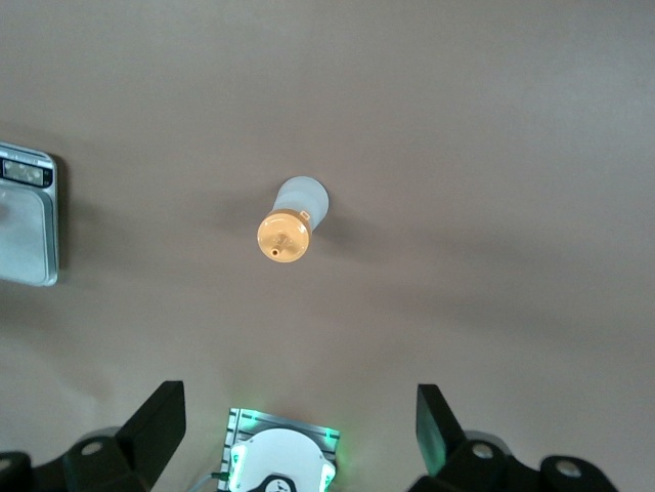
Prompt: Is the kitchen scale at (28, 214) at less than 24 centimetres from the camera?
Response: No.

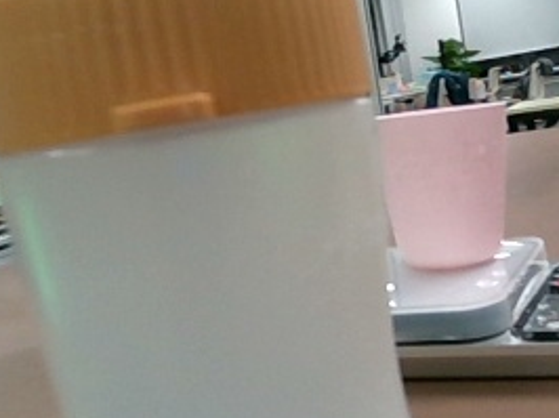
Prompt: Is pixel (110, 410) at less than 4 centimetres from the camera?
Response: No.

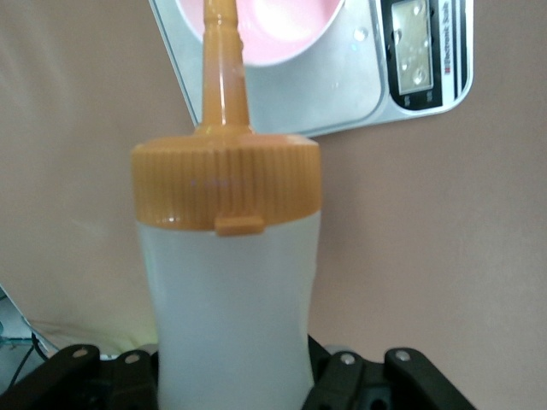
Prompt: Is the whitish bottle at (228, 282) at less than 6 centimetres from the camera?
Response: No.

